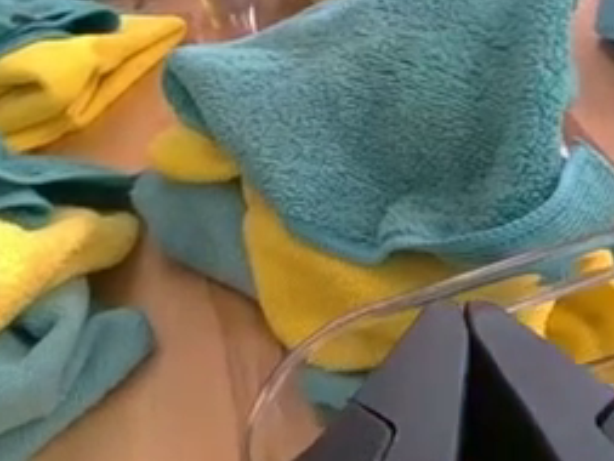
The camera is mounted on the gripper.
**How much greater is the camera distance to the spot at (112, 141) than to the spot at (455, 309)? No need to be exact.**
around 359 millimeters

**From the camera, how far is the spot at (273, 49)? No need to be exact.**
around 307 millimeters

**I'd like to know the distance between the spot at (336, 3) and the spot at (141, 59). No need to be exact.**
around 229 millimeters

**From the viewpoint of this shot, is the spot at (229, 134) under 500 millimeters away?**
yes

**Distance from camera: which is greater, the spot at (141, 59) or the spot at (336, 3)?**
the spot at (141, 59)

